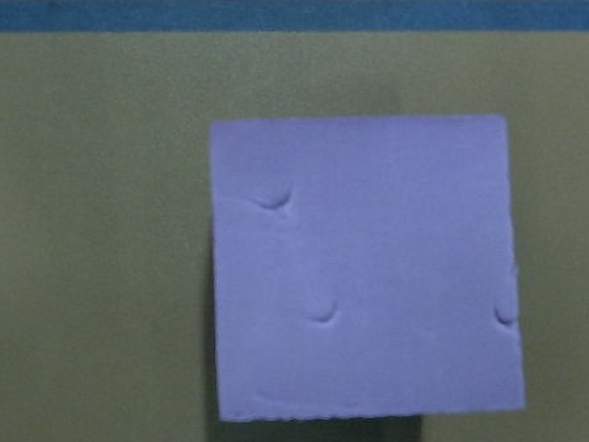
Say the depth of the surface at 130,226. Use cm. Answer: 17.7
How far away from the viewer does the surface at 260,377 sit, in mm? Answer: 118
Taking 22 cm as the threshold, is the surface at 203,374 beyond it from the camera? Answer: No
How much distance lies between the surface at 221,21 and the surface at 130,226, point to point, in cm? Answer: 6.8
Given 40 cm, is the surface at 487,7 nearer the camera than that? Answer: Yes
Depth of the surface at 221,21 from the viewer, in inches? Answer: 7.3
